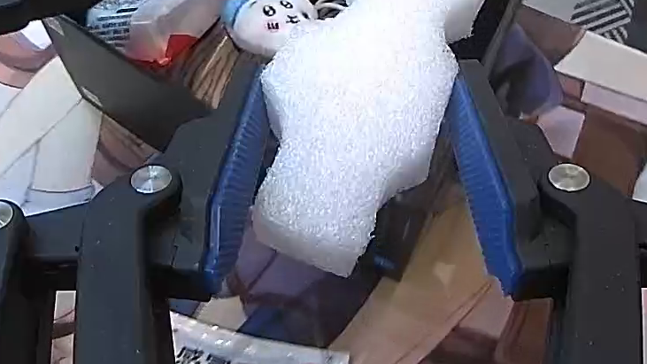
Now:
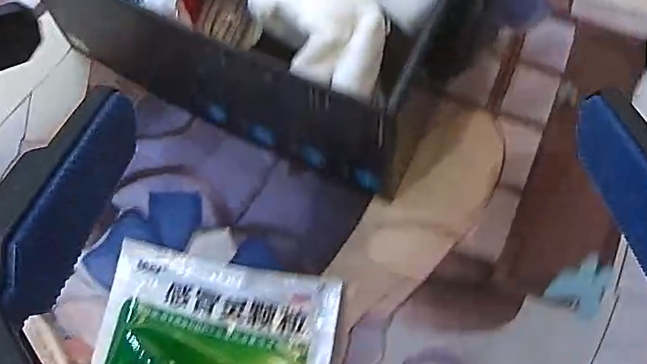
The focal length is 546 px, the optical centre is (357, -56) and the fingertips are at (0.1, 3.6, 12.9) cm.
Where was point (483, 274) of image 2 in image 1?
[484, 352]
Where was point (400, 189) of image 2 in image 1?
[409, 267]
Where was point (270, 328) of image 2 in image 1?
out of view
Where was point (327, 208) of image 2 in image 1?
[338, 283]
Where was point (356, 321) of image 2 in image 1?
out of view
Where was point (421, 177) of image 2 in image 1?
[431, 257]
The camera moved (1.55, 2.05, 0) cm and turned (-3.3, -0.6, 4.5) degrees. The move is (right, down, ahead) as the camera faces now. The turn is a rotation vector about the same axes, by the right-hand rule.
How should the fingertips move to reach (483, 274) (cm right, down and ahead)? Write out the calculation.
Match in image 1: (484, 352)
Lens distortion: too large to triangulate
Estimated depth ≈ 16.7 cm
Right of the camera ≈ 4.5 cm
Down from the camera ≈ 11.9 cm
Offset = (right, down, depth) - fingertips = (4.5, 11.9, 16.7) - (0.1, 3.6, 12.9) = (4.4, 8.3, 3.8) cm
If I closed now, would that point be between the fingertips? no
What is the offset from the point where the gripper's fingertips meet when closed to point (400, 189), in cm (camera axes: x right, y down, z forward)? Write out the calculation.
Match in image 1: (409, 267)
Lens distortion: too large to triangulate
Estimated depth ≈ 19.5 cm
Right of the camera ≈ 1.6 cm
Down from the camera ≈ 9.4 cm
Offset = (right, down, depth) - fingertips = (1.6, 9.4, 19.5) - (0.1, 3.6, 12.9) = (1.5, 5.8, 6.6) cm
If I closed now, would that point be between the fingertips? no
